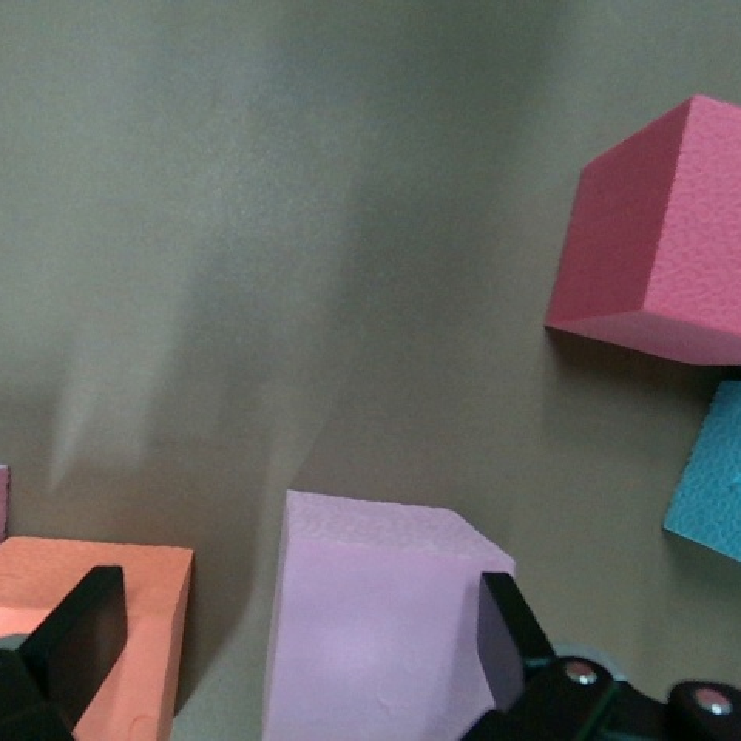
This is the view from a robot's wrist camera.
Q: From the wrist camera's view, which side of the orange block located at (13, 587) faces away from the gripper: right or left?
A: Left
Q: In a horizontally flipped copy of this photo, is the pink block located at (698, 247) to the left or right of the orange block located at (13, 587)?
A: Left
Q: If the pink block located at (698, 247) were pushed toward the left edge of the photo, would it get horizontally farther from the lilac block located at (372, 652)?
A: No
Q: If a printer prints this photo starting from its top edge, which of the pink block located at (698, 247) or the orange block located at (13, 587) gets printed first?
A: The pink block
